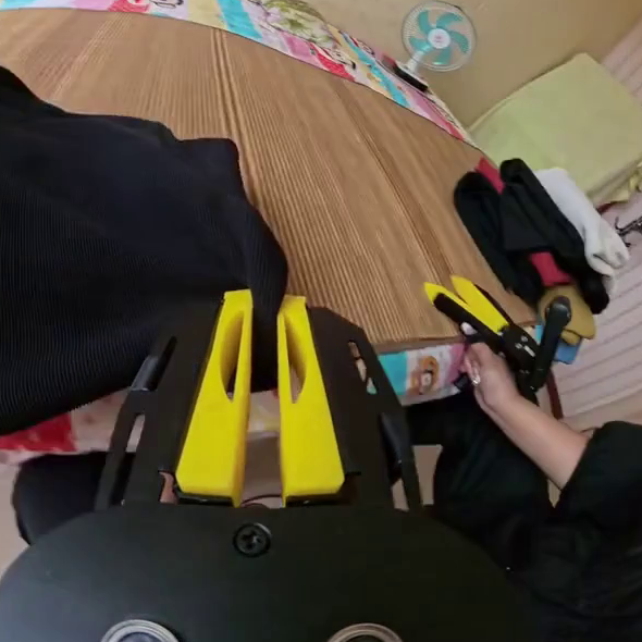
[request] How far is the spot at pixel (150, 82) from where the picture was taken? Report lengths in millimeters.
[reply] 360 millimeters
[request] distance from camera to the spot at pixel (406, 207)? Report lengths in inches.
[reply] 23.5 inches
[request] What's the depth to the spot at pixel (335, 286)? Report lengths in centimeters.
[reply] 38.0 centimeters
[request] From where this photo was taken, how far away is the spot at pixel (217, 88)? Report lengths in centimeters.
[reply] 43.8 centimeters
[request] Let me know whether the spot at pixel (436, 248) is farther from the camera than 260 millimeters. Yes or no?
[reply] Yes
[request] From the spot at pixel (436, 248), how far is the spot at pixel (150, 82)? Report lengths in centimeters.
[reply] 61.3 centimeters
